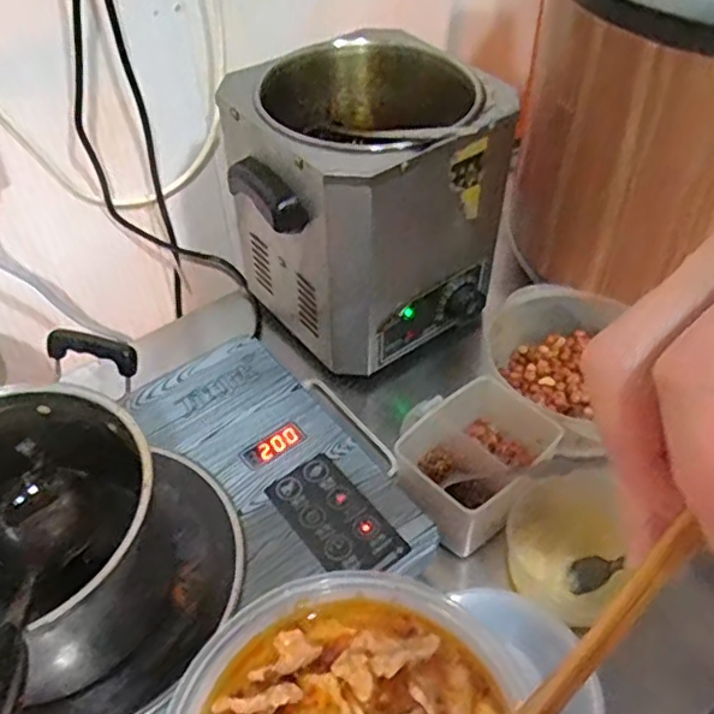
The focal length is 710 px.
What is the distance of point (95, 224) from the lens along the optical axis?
76.1 centimetres

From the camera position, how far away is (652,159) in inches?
23.73

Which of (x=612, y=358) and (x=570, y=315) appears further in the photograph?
(x=570, y=315)

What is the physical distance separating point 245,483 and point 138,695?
166 mm

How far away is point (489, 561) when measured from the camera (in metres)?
0.602

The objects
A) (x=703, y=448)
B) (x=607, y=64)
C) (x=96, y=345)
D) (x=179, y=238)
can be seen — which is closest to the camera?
(x=703, y=448)

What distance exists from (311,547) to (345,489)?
0.056 meters

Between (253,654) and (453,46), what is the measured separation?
972 mm

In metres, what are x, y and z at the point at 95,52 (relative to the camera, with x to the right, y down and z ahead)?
(-0.245, -0.286, 0.664)

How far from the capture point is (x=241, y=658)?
297 millimetres

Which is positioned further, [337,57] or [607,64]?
[337,57]

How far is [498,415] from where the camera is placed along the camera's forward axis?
625mm

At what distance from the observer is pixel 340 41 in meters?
0.661

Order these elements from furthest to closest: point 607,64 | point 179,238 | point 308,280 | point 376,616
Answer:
point 179,238 → point 308,280 → point 607,64 → point 376,616

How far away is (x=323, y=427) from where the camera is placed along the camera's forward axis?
60.5 cm

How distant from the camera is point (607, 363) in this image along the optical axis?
0.584 feet

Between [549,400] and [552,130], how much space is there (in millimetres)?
256

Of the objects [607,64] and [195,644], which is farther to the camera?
[607,64]

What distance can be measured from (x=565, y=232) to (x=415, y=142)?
226 millimetres

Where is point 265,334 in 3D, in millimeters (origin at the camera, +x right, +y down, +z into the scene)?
(-105, -25, 809)

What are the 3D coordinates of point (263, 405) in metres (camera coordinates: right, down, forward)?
(-0.083, 0.043, 0.627)

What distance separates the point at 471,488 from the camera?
1.946ft

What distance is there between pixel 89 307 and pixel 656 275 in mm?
615
